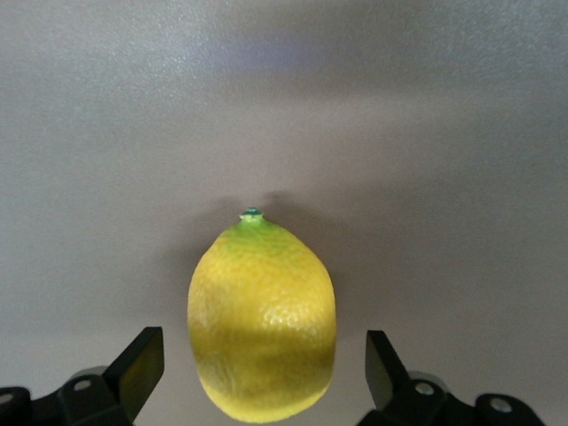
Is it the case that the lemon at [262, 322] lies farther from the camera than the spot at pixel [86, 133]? no
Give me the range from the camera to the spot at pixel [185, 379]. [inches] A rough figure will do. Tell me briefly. I'd say 8 in.
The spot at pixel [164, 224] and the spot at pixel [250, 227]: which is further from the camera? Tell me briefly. The spot at pixel [164, 224] is farther.
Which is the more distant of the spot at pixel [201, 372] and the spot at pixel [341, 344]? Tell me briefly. The spot at pixel [341, 344], I'd say.
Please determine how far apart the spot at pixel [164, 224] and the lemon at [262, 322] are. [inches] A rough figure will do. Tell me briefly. roughly 3 in
